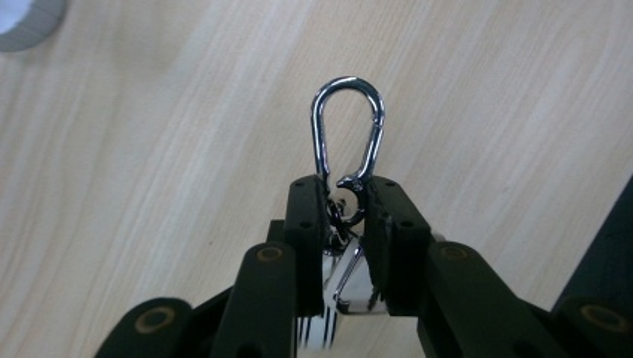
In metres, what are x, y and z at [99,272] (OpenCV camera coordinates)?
(-0.112, 0.048, 0.166)

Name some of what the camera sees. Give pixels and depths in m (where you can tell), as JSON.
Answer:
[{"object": "wooden table", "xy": [150, 163], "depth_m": 0.161}, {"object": "shiny steel carabiner", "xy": [347, 81]}, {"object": "silver tag", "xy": [347, 287]}]

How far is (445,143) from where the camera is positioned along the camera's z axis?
0.165 m

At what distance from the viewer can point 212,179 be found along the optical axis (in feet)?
0.535

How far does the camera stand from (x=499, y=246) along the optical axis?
0.172m

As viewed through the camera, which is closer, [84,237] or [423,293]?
[423,293]

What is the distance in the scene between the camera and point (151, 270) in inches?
6.56

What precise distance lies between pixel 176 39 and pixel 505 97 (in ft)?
0.543

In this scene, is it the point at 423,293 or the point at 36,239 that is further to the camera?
the point at 36,239

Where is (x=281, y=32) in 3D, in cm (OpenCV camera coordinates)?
(-1.7, -7.1, 15.6)

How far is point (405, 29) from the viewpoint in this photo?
15.8 cm

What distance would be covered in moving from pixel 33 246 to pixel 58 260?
0.014m

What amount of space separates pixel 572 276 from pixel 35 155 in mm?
294

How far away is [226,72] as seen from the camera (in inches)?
6.20

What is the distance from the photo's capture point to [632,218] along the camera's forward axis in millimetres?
186

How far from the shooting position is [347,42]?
15.8 cm

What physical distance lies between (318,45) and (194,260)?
0.125 meters
